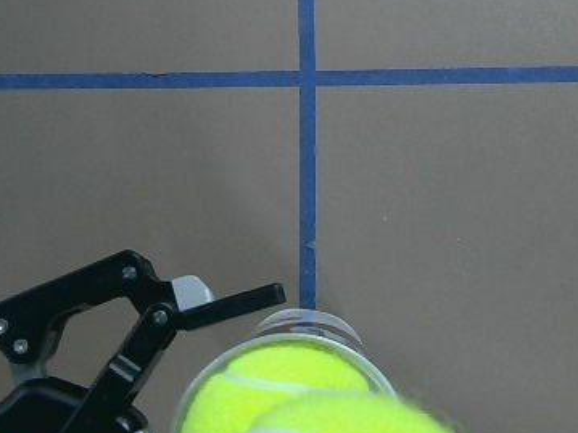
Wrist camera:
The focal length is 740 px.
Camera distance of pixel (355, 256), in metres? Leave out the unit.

0.452

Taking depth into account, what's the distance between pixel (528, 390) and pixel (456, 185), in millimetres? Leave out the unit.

126

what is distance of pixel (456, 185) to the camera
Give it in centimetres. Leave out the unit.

45.2

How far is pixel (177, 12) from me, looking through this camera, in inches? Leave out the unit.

18.5

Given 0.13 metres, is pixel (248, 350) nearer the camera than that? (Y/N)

N

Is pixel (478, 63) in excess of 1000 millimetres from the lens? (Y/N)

N

